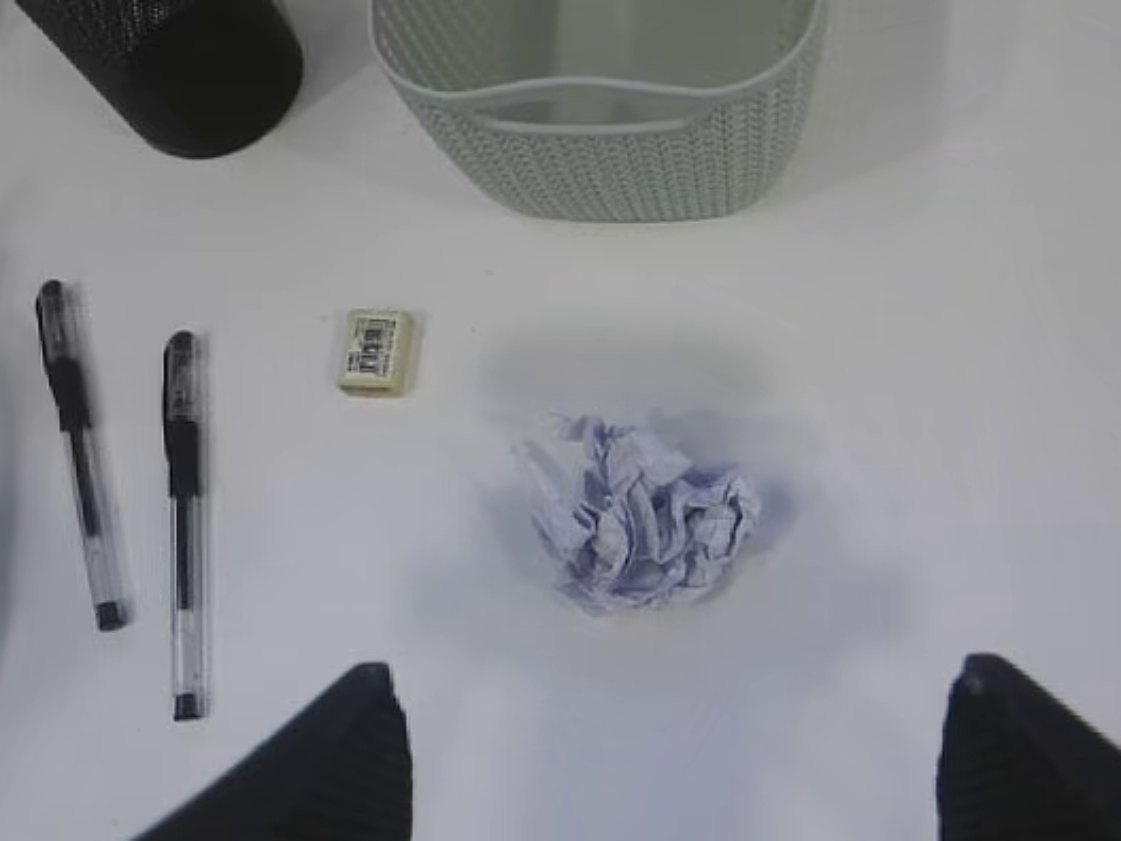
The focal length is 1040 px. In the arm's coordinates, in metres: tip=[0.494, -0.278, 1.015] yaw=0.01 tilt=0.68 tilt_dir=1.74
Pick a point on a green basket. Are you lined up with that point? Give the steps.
Green basket: pixel (598, 130)
Where the gripper would land if lowered straight down: (744, 713)
Offset right in the image ≈ -0.039 m
Offset up in the image ≈ 0.181 m
Image right, in the arm's axes = (cos(yaw), sin(yaw)) = (cos(0.01), sin(0.01)) = (1.000, 0.010)
Image up, in the arm's axes = (-sin(yaw), cos(yaw)) = (-0.010, 1.000)
Move = offset right × image right + offset up × image up = -0.039 × (1.000, 0.010) + 0.181 × (-0.010, 1.000) = (-0.041, 0.181) m
New position = tip + move = (0.494, -0.278) + (-0.041, 0.181) = (0.453, -0.097) m
Length of the move = √((-0.041)² + 0.181²) = 0.186 m
Lined up (within 0.02 m)? 0.186 ≥ 0.02, so no
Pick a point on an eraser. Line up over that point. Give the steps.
Eraser: pixel (373, 352)
Where the gripper would land if lowered straight down: (744, 713)
Offset right in the image ≈ -0.136 m
Offset up in the image ≈ 0.134 m
Image right, in the arm's axes = (cos(yaw), sin(yaw)) = (cos(0.01), sin(0.01)) = (1.000, 0.010)
Image up, in the arm's axes = (-sin(yaw), cos(yaw)) = (-0.010, 1.000)
Move = offset right × image right + offset up × image up = -0.136 × (1.000, 0.010) + 0.134 × (-0.010, 1.000) = (-0.137, 0.133) m
New position = tip + move = (0.494, -0.278) + (-0.137, 0.133) = (0.357, -0.145) m
Length of the move = √((-0.137)² + 0.133²) = 0.191 m
Already lined up (within 0.02 m)? 0.191 ≥ 0.02, so no
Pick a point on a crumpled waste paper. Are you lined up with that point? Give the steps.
Crumpled waste paper: pixel (639, 516)
Where the gripper would land if lowered straight down: (744, 713)
Offset right in the image ≈ -0.030 m
Offset up in the image ≈ 0.060 m
Image right, in the arm's axes = (cos(yaw), sin(yaw)) = (cos(0.01), sin(0.01)) = (1.000, 0.010)
Image up, in the arm's axes = (-sin(yaw), cos(yaw)) = (-0.010, 1.000)
Move = offset right × image right + offset up × image up = -0.030 × (1.000, 0.010) + 0.060 × (-0.010, 1.000) = (-0.031, 0.060) m
New position = tip + move = (0.494, -0.278) + (-0.031, 0.060) = (0.463, -0.218) m
Length of the move = √((-0.031)² + 0.060²) = 0.068 m
Lined up (within 0.02 m)? 0.068 ≥ 0.02, so no
